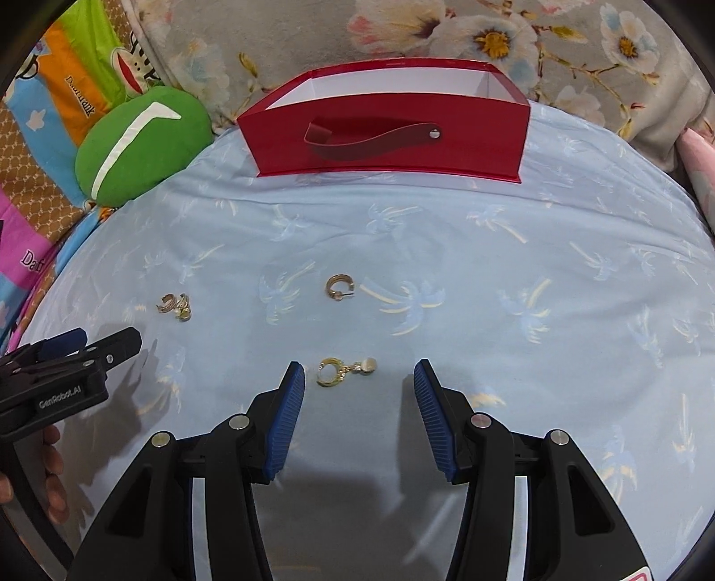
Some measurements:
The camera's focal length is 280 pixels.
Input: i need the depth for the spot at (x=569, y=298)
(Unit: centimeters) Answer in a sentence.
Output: The range from the camera to the spot at (x=569, y=298) is 14.6cm.
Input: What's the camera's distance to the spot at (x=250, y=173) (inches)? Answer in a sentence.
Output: From the lens, the spot at (x=250, y=173) is about 13.2in away.
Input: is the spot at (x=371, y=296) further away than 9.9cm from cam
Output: yes
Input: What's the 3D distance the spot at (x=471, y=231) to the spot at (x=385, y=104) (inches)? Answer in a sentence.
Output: The actual distance between the spot at (x=471, y=231) and the spot at (x=385, y=104) is close to 5.9in.
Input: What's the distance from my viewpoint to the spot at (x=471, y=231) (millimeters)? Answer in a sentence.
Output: From where the picture was taken, the spot at (x=471, y=231) is about 198mm away.
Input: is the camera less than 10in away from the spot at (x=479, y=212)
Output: yes
